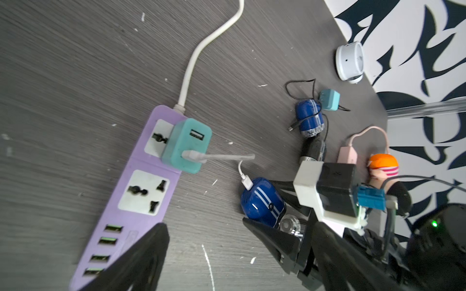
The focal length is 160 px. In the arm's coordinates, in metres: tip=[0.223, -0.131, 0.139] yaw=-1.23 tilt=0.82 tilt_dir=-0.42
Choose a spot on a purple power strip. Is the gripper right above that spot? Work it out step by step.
Purple power strip: pixel (144, 171)
Spot straight below the gripper: (176, 194)
Gap right in the image ≈ -0.037 m
Gap up in the image ≈ 0.029 m
Image right, in the arm's axes = (cos(yaw), sin(yaw)) = (cos(-1.23), sin(-1.23)) = (0.334, -0.942)
Image up, in the arm's axes = (-sin(yaw), cos(yaw)) = (0.942, 0.334)
Move = gap right * image right + gap up * image up = -0.037 * (0.334, -0.942) + 0.029 * (0.942, 0.334) = (0.015, 0.045) m
Goal = tip + move = (0.223, -0.131) + (0.015, 0.045) = (0.238, -0.086) m
Length of the move = sqrt(0.015^2 + 0.045^2) = 0.047 m
Lined up (within 0.02 m)? 0.047 >= 0.02, so no
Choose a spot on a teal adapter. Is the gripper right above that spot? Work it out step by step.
Teal adapter: pixel (191, 134)
Spot straight below the gripper: (176, 194)
Gap right in the image ≈ -0.010 m (measured in the arm's xy plane; from this camera angle, the point appears right of the landing spot)
Gap up in the image ≈ 0.058 m
Image right, in the arm's axes = (cos(yaw), sin(yaw)) = (cos(-1.23), sin(-1.23)) = (0.334, -0.942)
Image up, in the arm's axes = (-sin(yaw), cos(yaw)) = (0.942, 0.334)
Move = gap right * image right + gap up * image up = -0.010 * (0.334, -0.942) + 0.058 * (0.942, 0.334) = (0.051, 0.029) m
Goal = tip + move = (0.223, -0.131) + (0.051, 0.029) = (0.274, -0.102) m
Length of the move = sqrt(0.051^2 + 0.029^2) = 0.059 m
Lined up (within 0.02 m)? 0.059 >= 0.02, so no
